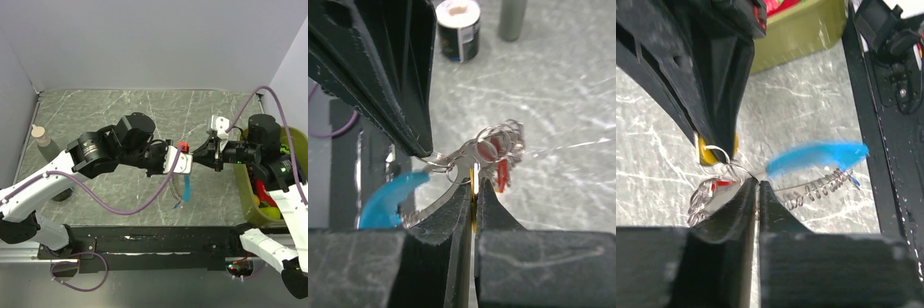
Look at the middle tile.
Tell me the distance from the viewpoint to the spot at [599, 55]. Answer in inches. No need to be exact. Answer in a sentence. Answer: Measured from the camera, the spot at [599, 55] is 25 inches away.
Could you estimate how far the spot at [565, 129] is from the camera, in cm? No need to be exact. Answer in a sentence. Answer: The distance from the camera to the spot at [565, 129] is 54 centimeters.
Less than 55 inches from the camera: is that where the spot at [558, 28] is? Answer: Yes.
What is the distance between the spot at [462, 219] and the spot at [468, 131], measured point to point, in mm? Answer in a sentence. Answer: distance from the spot at [462, 219] to the spot at [468, 131] is roughly 468 millimeters
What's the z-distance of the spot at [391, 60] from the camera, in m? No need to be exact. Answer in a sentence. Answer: The spot at [391, 60] lies at roughly 0.12 meters from the camera.
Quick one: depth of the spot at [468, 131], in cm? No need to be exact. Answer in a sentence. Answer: The spot at [468, 131] is at a depth of 55 centimeters.
